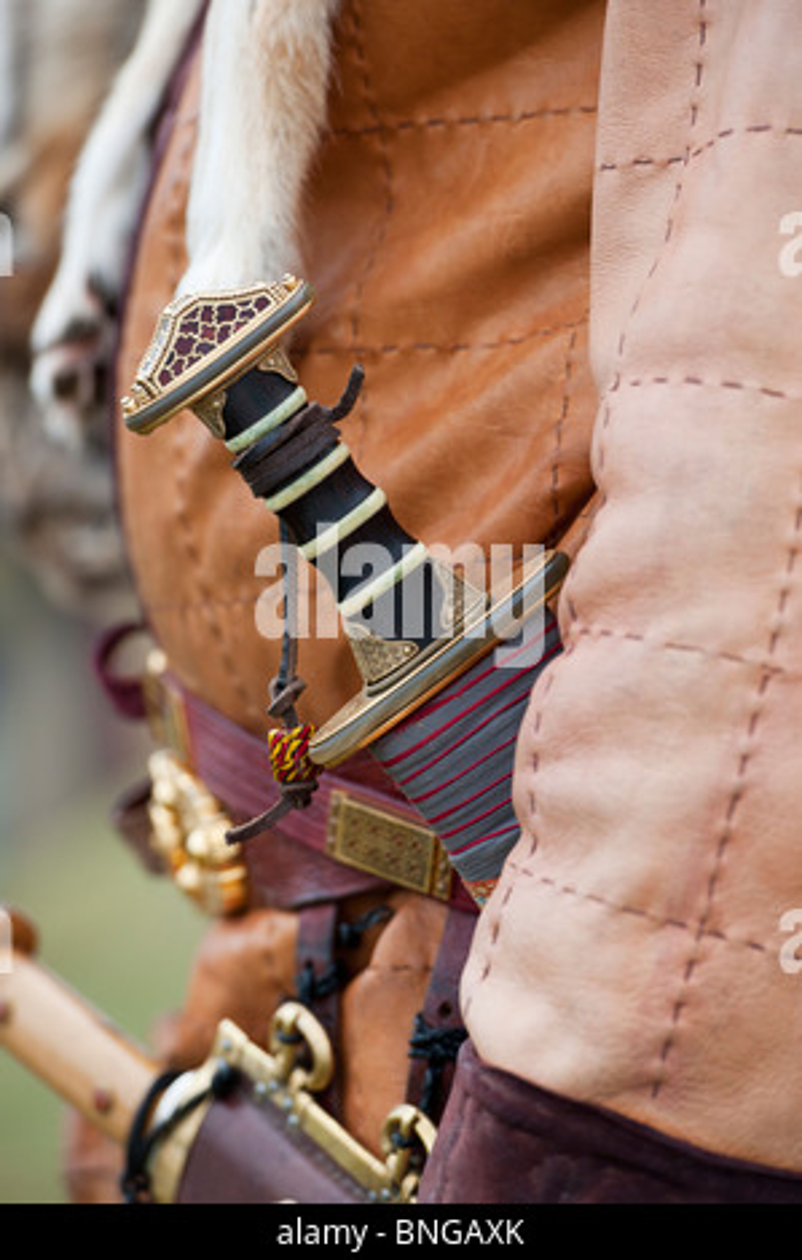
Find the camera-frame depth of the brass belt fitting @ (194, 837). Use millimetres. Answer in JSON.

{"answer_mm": 787}

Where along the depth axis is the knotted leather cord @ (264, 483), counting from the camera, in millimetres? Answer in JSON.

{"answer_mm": 595}

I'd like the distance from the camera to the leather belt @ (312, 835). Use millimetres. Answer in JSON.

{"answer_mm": 722}

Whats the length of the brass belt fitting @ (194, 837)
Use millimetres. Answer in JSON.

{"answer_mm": 62}

